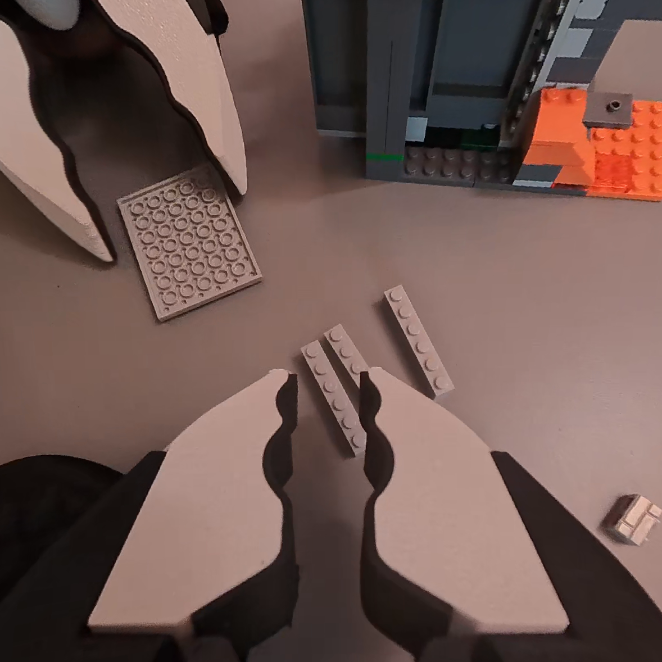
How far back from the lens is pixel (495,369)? 18.5 cm.
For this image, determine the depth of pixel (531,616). Depth: 5.8 cm.
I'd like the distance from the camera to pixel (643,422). Around 17.3 cm.
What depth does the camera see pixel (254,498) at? It's 7.9 cm away.
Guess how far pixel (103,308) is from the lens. 20.7 cm, roughly.
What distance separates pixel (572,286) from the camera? Somewhere near 19.7 cm.
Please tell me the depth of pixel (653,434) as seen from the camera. 17.1 cm or so.
